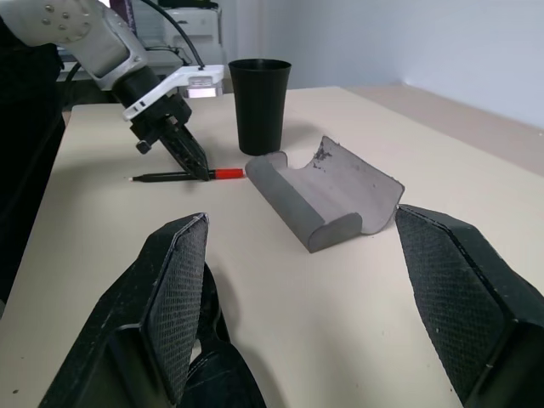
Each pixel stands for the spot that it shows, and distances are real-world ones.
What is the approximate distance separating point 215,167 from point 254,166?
0.077 meters

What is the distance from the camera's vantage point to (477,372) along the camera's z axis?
2.51 inches

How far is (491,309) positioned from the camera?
6.0 centimetres

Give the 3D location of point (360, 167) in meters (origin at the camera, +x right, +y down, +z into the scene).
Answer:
(0.099, -0.038, 0.358)

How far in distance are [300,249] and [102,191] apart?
0.774ft

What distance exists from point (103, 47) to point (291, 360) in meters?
0.331

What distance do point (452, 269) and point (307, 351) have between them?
16.4cm

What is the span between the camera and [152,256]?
70 millimetres

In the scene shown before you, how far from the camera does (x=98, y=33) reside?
31.9cm

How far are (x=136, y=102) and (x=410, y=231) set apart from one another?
32.8 centimetres

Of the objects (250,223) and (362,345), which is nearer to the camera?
(362,345)

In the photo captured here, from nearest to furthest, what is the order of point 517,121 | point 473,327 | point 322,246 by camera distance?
point 473,327 → point 322,246 → point 517,121

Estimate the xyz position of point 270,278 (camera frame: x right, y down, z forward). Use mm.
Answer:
(2, 60, 270)

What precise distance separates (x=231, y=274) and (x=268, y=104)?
9.63 inches

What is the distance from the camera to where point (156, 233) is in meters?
0.078

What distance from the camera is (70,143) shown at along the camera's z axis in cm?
51.9

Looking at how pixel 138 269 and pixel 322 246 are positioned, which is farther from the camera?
pixel 322 246

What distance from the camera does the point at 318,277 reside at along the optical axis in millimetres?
271

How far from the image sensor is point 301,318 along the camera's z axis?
9.29 inches

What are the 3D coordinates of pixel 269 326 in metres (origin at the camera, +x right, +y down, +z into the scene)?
(0.001, 0.085, 0.230)

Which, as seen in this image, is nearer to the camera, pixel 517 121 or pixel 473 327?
pixel 473 327

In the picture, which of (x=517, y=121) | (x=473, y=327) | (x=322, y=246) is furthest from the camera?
(x=517, y=121)

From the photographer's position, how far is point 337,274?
0.900 ft
